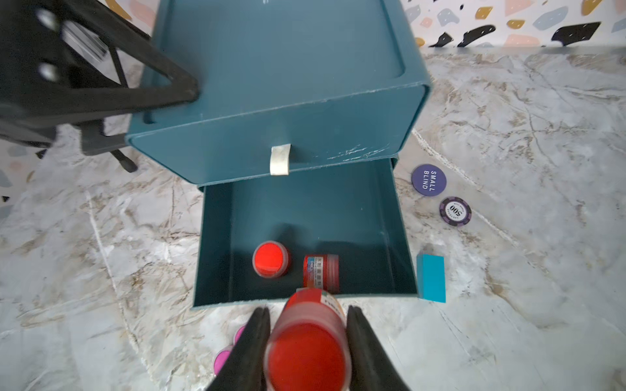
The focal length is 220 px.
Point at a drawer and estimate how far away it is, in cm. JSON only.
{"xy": [311, 74], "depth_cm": 13.6}
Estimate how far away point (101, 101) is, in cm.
10.5
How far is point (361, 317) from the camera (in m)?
0.087
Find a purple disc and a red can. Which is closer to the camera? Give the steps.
Purple disc: pixel (429, 181), depth ≈ 32.9 cm
Red can: pixel (320, 269), depth ≈ 21.0 cm
Compare the depths: 21.0 < 32.9
Answer: red can
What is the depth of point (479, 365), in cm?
25.2
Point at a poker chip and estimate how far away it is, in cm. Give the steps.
Position in the image: (455, 210)
Edges: (439, 211), (470, 211)
Apparent size = 470 - 439 = 31 px
True size ≈ 4.2 cm
Depth = focal length * true size / apparent size = 220 * 4.2 / 31 = 29.8 cm
